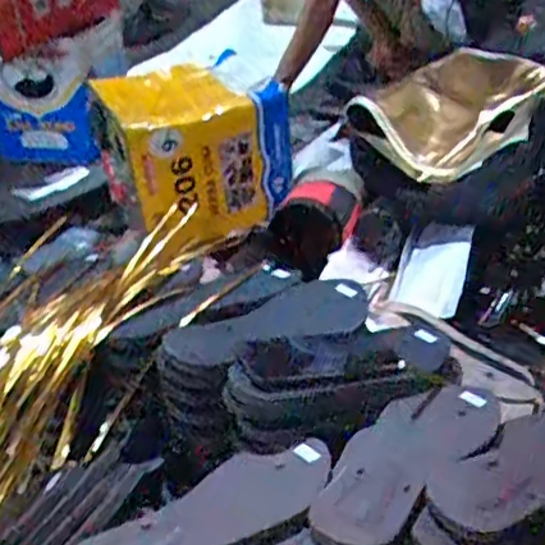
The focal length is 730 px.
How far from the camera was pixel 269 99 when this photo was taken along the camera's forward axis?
1126 mm

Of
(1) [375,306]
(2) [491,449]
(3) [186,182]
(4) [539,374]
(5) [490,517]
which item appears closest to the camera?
(5) [490,517]

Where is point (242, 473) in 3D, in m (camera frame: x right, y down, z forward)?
(-0.025, 0.169, 0.614)

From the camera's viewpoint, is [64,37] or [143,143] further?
[64,37]

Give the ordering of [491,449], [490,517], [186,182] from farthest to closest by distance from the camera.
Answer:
[186,182], [491,449], [490,517]

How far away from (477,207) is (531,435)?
461 millimetres

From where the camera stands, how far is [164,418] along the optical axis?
2.258 feet

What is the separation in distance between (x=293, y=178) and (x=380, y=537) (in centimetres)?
79.4

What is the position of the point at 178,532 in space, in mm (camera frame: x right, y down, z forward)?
(-71, 198, 558)

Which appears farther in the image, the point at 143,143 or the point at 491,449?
the point at 143,143

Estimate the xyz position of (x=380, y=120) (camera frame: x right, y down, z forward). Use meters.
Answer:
(0.167, -0.234, 1.131)

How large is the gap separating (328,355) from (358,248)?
1.297ft

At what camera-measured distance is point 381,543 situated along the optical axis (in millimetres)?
531

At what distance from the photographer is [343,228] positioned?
1052 mm

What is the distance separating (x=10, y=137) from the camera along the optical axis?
1587mm

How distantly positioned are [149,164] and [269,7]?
1780 millimetres

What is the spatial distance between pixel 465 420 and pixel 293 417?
0.505 ft

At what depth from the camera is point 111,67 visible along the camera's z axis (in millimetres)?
1681

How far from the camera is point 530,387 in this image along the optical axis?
831 mm

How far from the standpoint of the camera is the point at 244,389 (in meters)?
0.670

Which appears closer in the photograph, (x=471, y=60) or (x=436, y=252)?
(x=436, y=252)

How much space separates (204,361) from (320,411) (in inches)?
4.94

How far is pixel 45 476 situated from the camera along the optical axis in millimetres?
676
